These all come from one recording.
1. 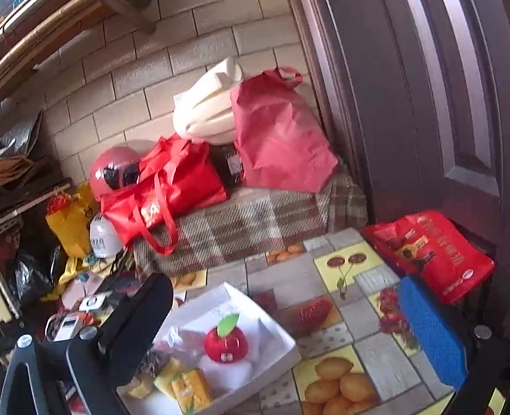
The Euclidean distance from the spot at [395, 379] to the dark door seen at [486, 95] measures fifty-three centimetres.
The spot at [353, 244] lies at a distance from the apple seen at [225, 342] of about thirty-eight centimetres.
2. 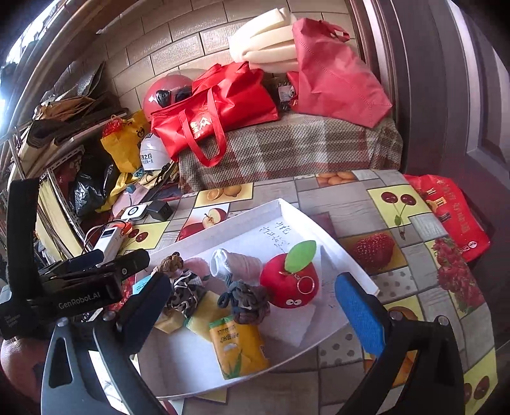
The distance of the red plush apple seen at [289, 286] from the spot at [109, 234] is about forty-eight centimetres.
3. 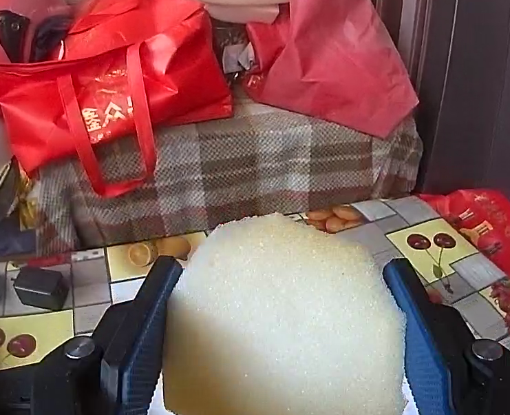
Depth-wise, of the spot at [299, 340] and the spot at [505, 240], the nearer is the spot at [299, 340].
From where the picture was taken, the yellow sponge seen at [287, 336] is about ten centimetres away.
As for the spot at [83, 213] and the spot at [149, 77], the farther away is the spot at [83, 213].
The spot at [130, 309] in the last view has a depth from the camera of nine centimetres.
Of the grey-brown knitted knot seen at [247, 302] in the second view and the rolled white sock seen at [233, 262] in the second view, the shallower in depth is the grey-brown knitted knot.
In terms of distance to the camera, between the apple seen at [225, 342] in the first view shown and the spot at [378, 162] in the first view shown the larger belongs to the spot at [378, 162] in the first view shown.
